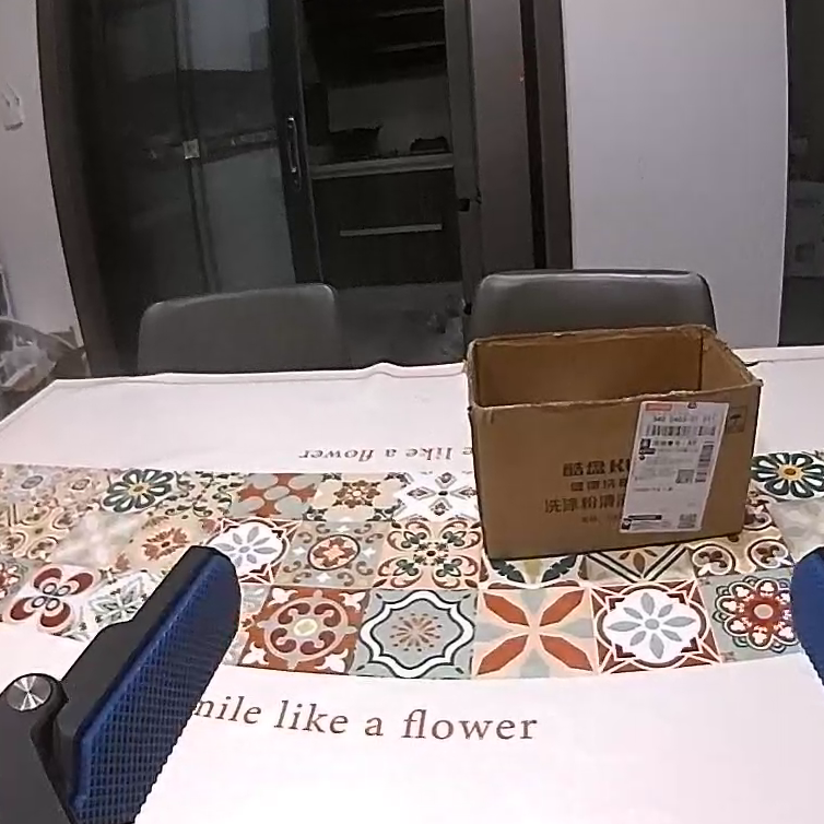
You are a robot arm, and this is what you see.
Question: Looking at the picture, what's the actual width of the cardboard box near (610, 438)? No need to be exact.
Answer: 9 inches.

Question: Any idea how far the cardboard box near (610, 438) is from the white shipping label near (677, 444)? No need to be exact.
Answer: 2 inches.

Question: What is the distance between the camera and the cardboard box near (610, 438)? No need to be exact.
Answer: 20 inches.

